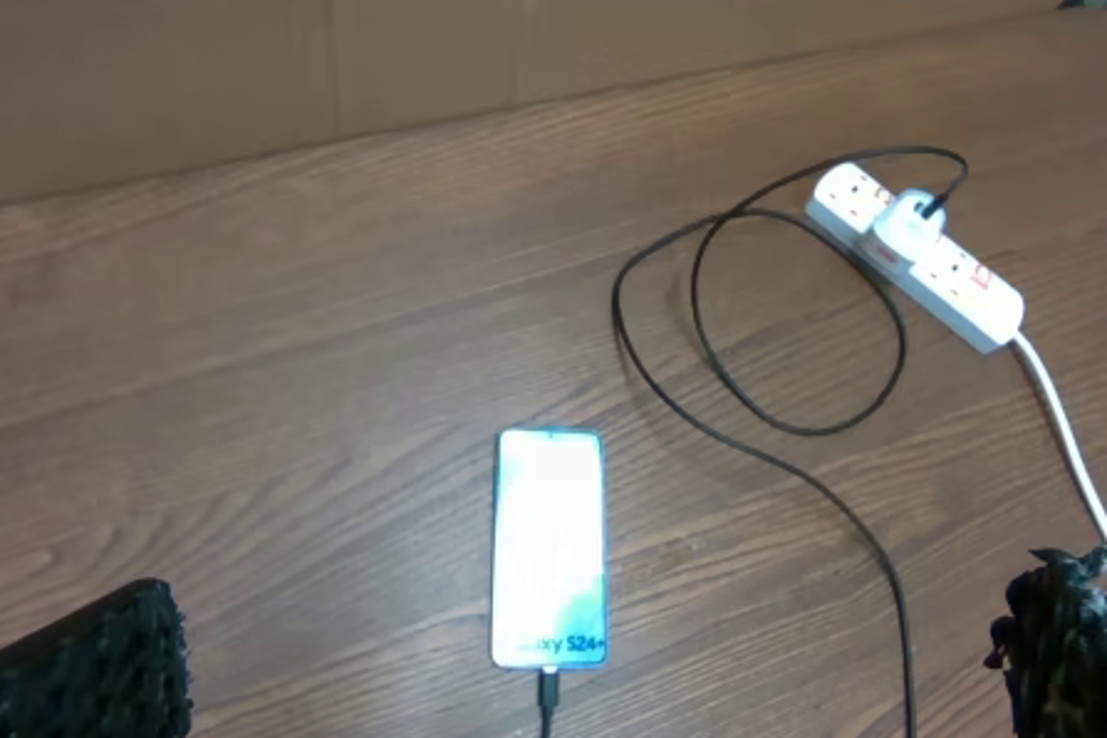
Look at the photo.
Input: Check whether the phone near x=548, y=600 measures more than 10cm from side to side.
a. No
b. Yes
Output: a
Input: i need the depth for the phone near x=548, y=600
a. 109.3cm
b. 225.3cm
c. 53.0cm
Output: c
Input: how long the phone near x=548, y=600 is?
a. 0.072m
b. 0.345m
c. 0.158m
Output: c
